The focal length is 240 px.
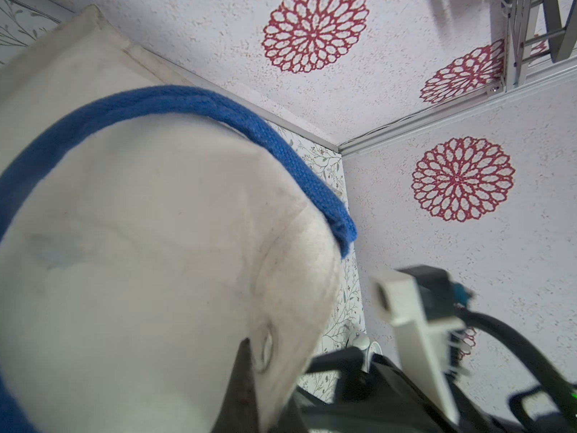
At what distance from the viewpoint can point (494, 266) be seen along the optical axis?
0.639 meters

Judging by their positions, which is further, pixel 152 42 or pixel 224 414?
pixel 152 42

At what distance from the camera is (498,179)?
2.081 feet

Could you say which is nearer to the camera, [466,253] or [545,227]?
[545,227]

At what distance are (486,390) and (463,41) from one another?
731 millimetres

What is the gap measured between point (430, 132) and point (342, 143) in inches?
9.47

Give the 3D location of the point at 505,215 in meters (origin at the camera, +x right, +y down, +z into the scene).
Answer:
(0.501, -0.002, 0.626)

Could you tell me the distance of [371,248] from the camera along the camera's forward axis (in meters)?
0.826

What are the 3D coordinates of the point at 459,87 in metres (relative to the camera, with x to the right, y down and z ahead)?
(0.401, -0.287, 0.621)

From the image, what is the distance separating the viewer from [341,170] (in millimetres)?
795

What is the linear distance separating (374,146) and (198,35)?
609 millimetres

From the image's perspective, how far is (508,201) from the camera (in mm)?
623

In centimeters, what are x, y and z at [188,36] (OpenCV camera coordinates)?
(-15.5, -25.9, 35.3)

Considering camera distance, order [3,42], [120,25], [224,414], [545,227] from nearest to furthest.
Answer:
[224,414], [3,42], [120,25], [545,227]

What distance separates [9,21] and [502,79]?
856mm

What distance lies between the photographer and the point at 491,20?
0.445m

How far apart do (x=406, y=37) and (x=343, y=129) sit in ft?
0.986

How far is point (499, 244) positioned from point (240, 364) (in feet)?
2.485

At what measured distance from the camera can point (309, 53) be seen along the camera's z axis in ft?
1.435

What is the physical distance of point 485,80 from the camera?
60.7 centimetres

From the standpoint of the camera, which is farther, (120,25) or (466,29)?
(466,29)

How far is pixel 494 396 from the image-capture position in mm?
638

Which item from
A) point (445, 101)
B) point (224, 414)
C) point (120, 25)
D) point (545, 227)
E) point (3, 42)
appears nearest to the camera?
point (224, 414)
